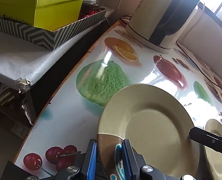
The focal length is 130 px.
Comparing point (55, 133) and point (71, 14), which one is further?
point (71, 14)

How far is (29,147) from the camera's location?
0.104m

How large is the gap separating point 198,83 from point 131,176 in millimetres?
354

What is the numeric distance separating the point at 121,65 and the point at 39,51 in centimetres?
13.9

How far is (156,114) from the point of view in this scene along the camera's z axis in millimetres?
166

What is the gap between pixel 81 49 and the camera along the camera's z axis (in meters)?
0.262

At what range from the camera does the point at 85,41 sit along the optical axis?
0.293m

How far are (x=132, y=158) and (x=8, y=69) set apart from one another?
0.194 meters

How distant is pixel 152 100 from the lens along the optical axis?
0.551ft

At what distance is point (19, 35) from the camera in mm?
193

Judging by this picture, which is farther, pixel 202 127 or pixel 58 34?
pixel 202 127

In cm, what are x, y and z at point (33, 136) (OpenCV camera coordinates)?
(-7.8, 4.4, 11.4)

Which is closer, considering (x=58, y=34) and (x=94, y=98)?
(x=94, y=98)

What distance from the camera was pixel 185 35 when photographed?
0.485 meters

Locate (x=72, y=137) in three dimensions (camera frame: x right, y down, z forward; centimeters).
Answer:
(-4.0, 4.8, 12.8)

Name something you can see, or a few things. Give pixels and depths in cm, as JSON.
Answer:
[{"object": "desk", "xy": [69, 124], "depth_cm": 13.6}, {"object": "tilted beige plate", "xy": [153, 133], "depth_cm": 14.9}, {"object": "cream electric kettle", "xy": [165, 8], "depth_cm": 24.5}]

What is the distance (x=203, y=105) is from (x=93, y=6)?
37.8cm

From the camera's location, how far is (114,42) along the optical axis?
10.72 inches
